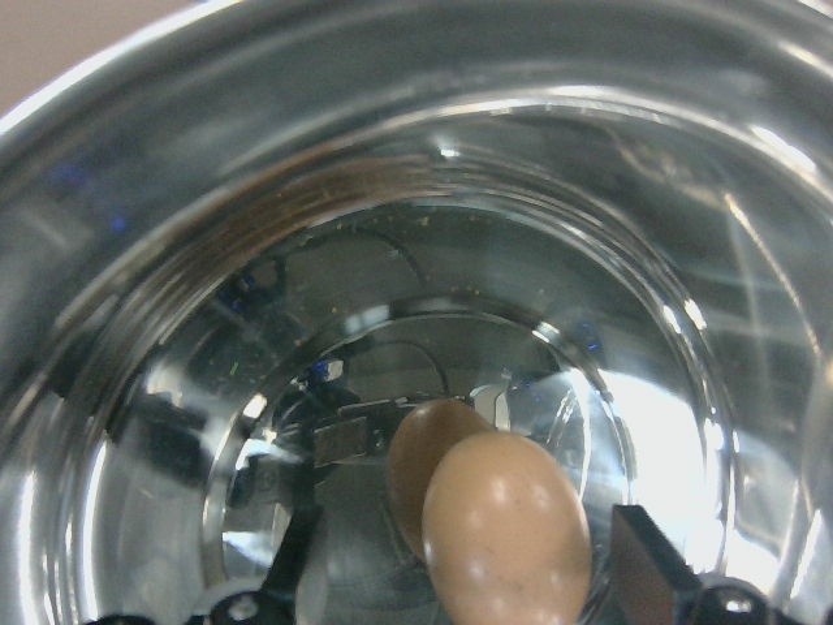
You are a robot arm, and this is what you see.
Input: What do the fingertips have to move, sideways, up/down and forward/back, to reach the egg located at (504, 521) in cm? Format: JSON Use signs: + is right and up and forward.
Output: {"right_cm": 0.6, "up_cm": 1.5, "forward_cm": -2.7}
